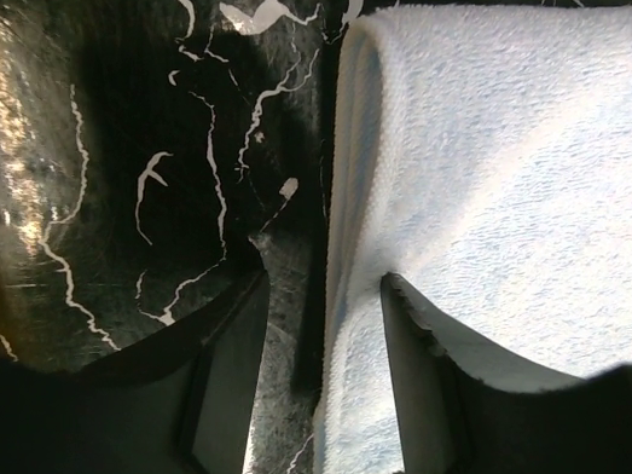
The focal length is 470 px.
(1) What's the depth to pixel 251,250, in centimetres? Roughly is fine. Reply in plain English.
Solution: Around 15 cm.
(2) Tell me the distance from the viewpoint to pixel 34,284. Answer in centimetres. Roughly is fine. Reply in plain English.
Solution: Estimated at 13 cm.
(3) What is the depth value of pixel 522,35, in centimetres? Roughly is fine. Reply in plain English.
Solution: Roughly 12 cm.
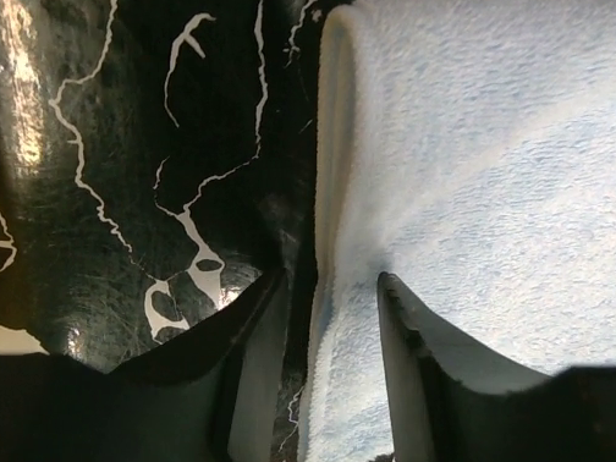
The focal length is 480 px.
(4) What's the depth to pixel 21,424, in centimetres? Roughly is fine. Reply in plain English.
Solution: Around 3 cm.
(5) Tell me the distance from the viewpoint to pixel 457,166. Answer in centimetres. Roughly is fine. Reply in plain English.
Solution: Estimated at 13 cm.
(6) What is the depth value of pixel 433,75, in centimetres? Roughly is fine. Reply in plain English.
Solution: Roughly 11 cm.
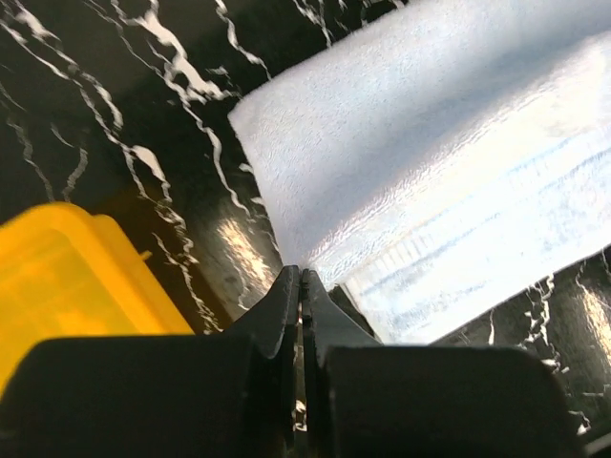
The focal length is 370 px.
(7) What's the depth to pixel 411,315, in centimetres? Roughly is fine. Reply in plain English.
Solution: Around 26 cm.
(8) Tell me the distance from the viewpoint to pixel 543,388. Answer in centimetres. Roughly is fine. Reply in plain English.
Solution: Estimated at 3 cm.
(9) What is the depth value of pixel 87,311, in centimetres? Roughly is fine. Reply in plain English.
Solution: Roughly 26 cm.
